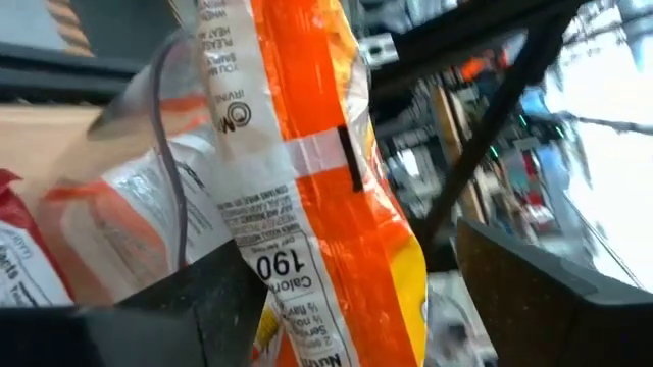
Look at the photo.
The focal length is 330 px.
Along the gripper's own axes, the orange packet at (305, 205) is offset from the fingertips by 15 mm to the left, 25 mm up and 27 mm back.
